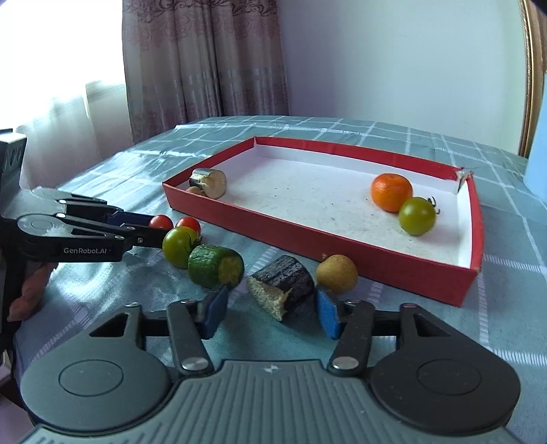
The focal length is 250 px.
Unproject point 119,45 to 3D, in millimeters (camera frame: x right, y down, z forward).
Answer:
(-639, -769, 724)

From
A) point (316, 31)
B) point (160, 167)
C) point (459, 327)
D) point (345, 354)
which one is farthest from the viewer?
point (316, 31)

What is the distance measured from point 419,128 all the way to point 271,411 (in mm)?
1189

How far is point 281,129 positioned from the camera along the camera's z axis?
55.0 cm

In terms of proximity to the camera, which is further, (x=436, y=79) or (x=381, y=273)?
(x=436, y=79)

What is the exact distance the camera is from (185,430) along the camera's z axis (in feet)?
0.114

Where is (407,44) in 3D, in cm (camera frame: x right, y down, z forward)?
(57.1, -77.0, 74.9)

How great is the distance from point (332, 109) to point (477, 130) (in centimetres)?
72.8

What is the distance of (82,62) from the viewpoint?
0.640 m

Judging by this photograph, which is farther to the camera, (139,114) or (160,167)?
(139,114)

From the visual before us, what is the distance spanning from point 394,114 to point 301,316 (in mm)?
1134

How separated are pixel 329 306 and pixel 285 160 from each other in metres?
0.309

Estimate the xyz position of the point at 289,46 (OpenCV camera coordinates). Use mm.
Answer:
(98, -995, 1139)

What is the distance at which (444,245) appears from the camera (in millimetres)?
192

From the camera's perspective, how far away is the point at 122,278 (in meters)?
0.188

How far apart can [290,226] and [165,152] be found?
0.433 m

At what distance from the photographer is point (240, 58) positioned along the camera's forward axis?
106.9cm

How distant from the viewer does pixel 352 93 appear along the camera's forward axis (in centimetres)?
106.6

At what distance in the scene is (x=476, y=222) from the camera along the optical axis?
0.168 metres

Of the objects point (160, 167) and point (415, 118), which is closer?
point (160, 167)

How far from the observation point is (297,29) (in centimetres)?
104.4

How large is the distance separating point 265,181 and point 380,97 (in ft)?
3.243

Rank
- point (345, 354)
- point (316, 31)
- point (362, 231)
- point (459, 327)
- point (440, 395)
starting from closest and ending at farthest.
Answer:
1. point (440, 395)
2. point (345, 354)
3. point (459, 327)
4. point (362, 231)
5. point (316, 31)
